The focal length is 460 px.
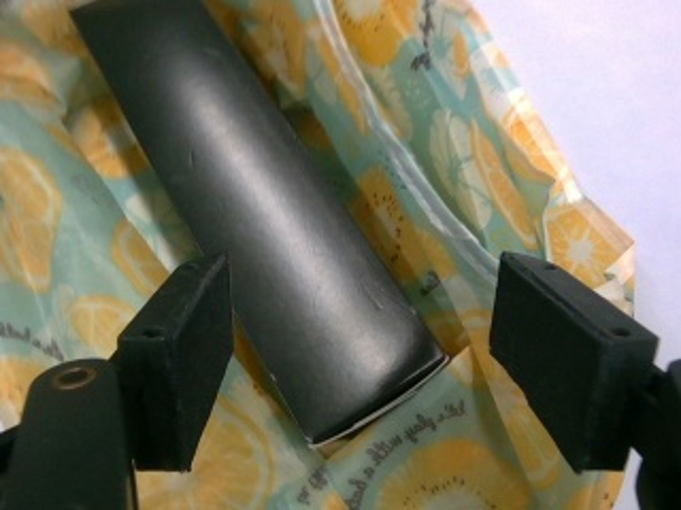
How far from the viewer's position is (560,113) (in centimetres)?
24.1

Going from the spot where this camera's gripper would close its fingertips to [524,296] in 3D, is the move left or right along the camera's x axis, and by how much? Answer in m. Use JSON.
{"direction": "right", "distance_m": 0.030}

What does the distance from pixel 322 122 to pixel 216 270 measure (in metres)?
0.116

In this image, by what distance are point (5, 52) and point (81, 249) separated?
3.84 inches

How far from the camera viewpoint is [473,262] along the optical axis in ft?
0.429

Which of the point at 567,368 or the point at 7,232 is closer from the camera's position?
the point at 567,368

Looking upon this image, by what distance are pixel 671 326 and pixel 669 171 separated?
81 millimetres

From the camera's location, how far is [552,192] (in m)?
0.174

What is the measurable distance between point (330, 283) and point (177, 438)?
0.079 m

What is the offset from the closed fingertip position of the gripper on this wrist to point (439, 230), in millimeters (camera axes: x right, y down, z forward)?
(24, -14, 24)

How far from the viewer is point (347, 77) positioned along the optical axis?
6.17 inches

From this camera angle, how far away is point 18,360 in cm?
14.6

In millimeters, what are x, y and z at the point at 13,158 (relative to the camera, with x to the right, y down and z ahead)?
(-112, -33, 153)

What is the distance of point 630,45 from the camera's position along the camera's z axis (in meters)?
0.262

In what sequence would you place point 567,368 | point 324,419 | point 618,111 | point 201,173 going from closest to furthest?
point 567,368 < point 324,419 < point 201,173 < point 618,111

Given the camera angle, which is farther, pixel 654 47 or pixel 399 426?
pixel 654 47

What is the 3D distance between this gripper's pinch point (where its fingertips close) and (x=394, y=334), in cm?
3.4

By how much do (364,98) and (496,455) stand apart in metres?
0.120

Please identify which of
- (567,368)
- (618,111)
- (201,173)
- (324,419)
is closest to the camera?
(567,368)

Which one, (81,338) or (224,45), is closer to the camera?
(81,338)

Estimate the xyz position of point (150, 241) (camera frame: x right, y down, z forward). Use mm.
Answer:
(-82, -6, 196)

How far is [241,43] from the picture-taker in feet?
0.707

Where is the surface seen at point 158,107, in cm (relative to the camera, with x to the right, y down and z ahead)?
(-6.3, -5.2, 15.8)

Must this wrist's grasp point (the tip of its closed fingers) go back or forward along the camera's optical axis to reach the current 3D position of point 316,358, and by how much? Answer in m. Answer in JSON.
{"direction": "forward", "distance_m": 0.022}

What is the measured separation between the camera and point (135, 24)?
0.170 meters

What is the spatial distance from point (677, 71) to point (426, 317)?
0.712ft

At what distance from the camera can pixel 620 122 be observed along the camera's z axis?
0.242 meters
